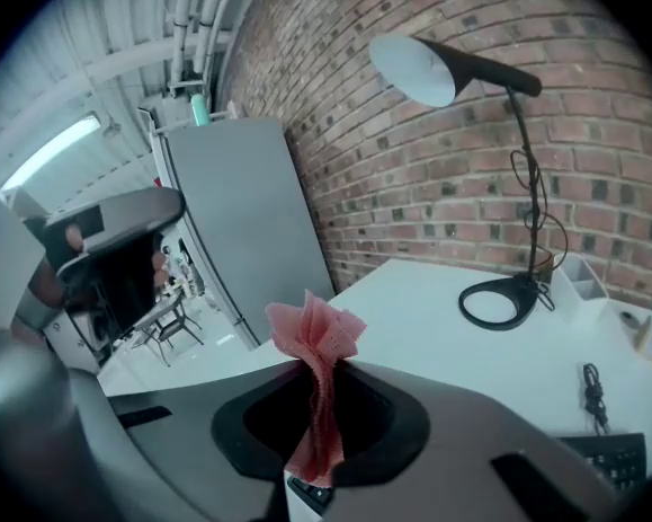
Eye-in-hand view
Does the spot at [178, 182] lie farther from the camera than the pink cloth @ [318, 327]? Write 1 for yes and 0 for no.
1
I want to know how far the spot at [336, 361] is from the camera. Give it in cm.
9.6
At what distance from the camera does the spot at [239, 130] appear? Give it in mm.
573
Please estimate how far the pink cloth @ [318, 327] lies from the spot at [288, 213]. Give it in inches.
27.7
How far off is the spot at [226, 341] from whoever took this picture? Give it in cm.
161.4
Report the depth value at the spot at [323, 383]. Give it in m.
0.088
